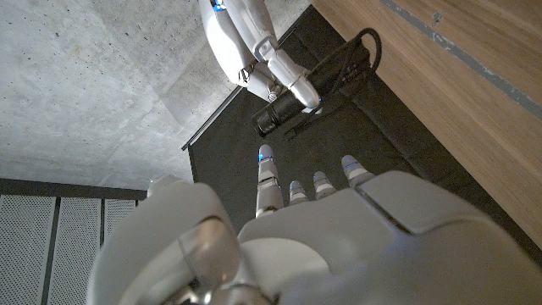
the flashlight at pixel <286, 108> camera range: 20.8 cm
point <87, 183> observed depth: 115.7 cm
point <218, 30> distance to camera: 20.0 cm
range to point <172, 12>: 66.7 cm
